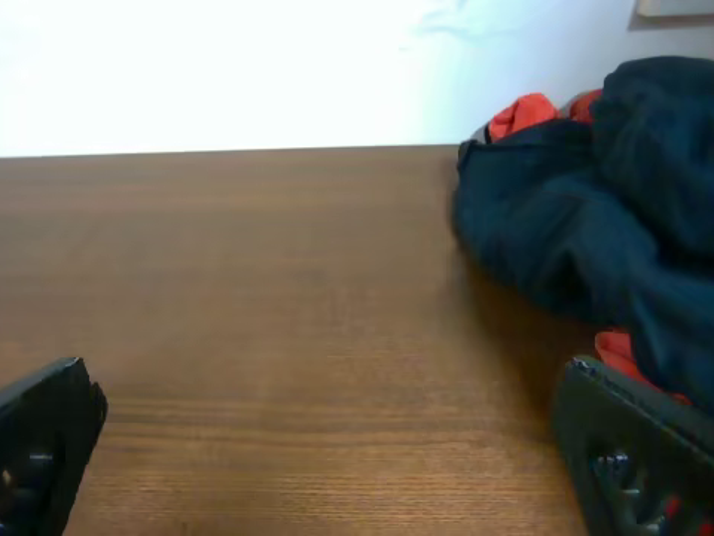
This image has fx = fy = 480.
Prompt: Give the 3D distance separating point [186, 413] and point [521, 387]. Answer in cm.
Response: Straight line: 19.6 centimeters.

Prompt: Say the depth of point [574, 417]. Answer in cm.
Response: It's roughly 9.3 centimeters from the lens.

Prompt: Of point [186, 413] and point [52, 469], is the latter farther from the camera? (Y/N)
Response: N

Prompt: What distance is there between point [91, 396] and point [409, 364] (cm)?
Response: 22.9 centimeters

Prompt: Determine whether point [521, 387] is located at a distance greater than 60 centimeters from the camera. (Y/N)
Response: N

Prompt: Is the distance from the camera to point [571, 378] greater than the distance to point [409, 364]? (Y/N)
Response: N

